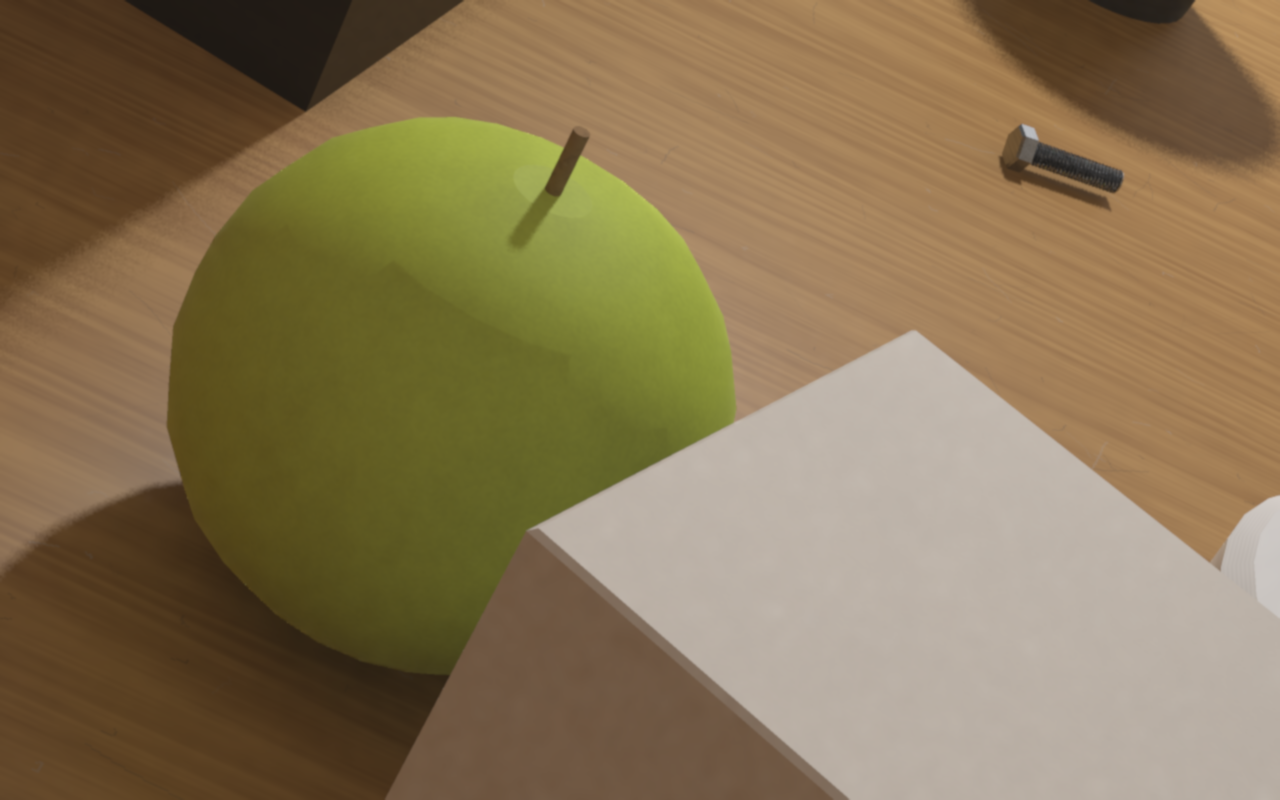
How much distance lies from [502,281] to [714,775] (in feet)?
0.28

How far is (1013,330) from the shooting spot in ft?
1.81

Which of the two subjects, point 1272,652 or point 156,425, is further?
point 156,425

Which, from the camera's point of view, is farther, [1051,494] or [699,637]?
[1051,494]

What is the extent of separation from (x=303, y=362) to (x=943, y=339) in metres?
0.22

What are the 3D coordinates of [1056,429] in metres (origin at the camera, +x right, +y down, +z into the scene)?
(0.083, 0.006, 0.528)

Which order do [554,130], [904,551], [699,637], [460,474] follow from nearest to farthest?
1. [699,637]
2. [904,551]
3. [460,474]
4. [554,130]

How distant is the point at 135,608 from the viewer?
37.7 cm

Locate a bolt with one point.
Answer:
[1057, 161]

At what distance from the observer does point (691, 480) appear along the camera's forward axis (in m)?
0.31

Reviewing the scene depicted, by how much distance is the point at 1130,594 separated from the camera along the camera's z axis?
333 mm

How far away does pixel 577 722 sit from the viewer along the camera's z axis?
29.6cm

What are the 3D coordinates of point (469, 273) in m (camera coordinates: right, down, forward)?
(-0.022, -0.017, 0.347)

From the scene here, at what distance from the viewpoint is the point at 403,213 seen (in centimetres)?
35.2

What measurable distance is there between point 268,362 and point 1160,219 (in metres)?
0.33

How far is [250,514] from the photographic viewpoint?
1.166 feet

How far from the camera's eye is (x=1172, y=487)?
529 mm

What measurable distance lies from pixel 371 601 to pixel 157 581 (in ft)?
0.15
